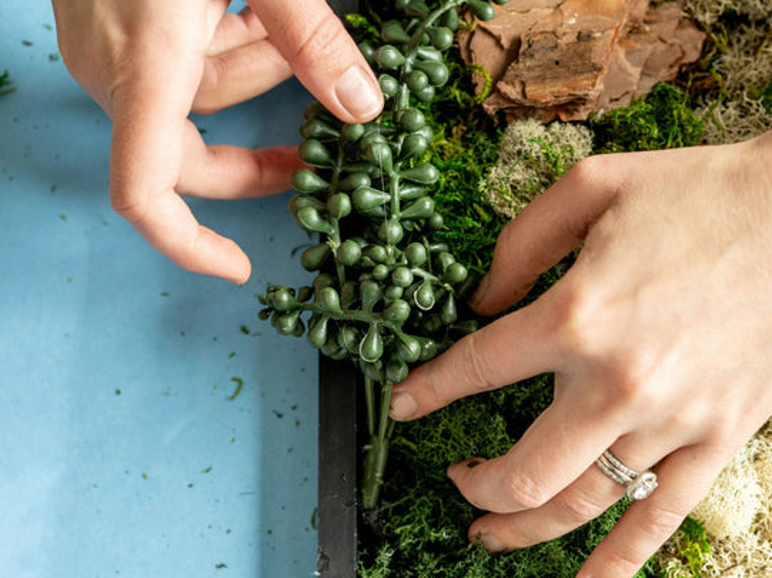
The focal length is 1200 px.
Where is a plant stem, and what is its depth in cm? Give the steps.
Location: (376, 444)
Edges: (370, 511), (386, 383)
Span in the image = sqrt((386 - 370)^2 + (511 - 383)^2) = 129 px
Real span: about 4.1 cm
Depth = focal length * real span / span in the image = 1200 * 4.1 / 129 = 38.1 cm
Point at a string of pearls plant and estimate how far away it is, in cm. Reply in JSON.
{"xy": [387, 194], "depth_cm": 34.6}
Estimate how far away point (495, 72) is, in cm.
39.1
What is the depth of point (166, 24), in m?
0.327
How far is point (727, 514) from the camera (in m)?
0.381
